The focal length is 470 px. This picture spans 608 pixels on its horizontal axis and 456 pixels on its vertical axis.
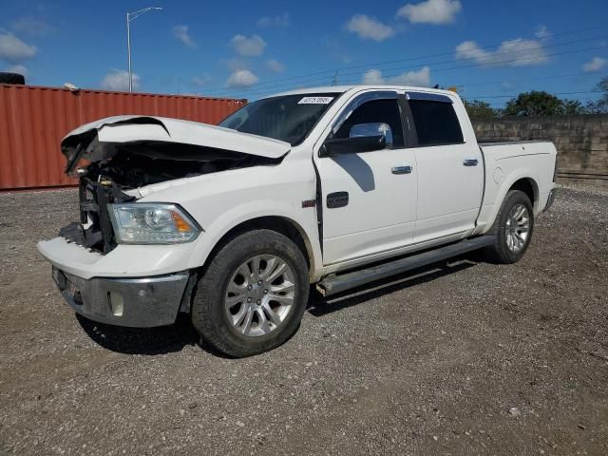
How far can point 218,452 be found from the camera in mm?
2406

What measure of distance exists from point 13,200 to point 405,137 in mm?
9241

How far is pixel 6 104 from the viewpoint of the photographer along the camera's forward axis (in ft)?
35.9

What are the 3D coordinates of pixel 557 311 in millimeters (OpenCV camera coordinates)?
(2278, 748, 4273)

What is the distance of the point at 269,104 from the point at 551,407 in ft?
10.8

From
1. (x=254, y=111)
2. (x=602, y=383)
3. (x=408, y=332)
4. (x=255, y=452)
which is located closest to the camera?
(x=255, y=452)

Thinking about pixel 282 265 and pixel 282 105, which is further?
pixel 282 105

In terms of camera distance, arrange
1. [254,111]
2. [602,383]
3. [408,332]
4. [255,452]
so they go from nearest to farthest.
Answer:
[255,452]
[602,383]
[408,332]
[254,111]

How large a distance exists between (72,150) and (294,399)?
2613mm

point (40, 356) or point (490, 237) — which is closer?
point (40, 356)

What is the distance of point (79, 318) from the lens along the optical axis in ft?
13.0

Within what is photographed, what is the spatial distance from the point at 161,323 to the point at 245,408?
0.73 metres

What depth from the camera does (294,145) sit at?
11.7 ft

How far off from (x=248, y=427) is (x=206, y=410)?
30 centimetres

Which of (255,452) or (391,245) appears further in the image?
(391,245)

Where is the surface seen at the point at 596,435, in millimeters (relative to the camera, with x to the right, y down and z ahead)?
(1583, 1125, 2574)

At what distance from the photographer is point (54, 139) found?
11.7 meters

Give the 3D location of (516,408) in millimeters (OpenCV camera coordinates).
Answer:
(1247, 1063, 2789)

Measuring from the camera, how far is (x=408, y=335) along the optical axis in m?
3.75

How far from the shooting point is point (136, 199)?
294cm

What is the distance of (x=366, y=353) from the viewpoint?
11.3 feet

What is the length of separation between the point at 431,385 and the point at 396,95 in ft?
8.42

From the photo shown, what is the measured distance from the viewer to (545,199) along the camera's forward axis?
595 centimetres
